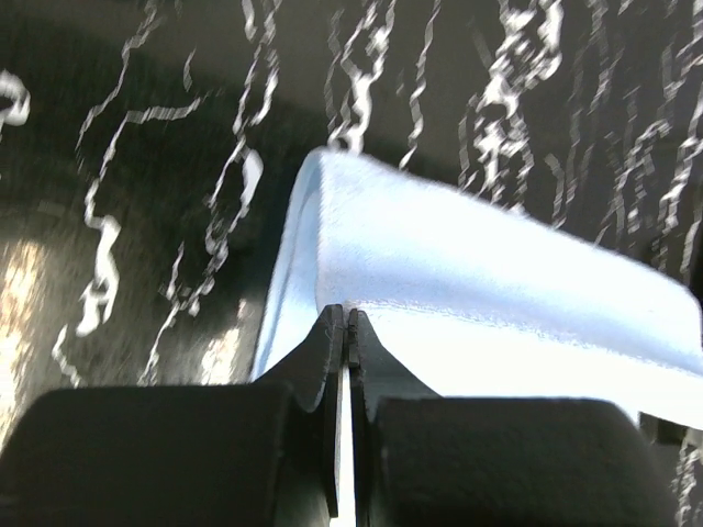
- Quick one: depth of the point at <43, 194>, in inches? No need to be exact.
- about 7 inches
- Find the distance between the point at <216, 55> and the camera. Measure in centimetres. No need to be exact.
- about 20 centimetres
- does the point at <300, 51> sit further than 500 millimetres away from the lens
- no
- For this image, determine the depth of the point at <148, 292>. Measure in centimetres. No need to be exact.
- about 20 centimetres
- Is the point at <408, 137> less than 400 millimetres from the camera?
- yes
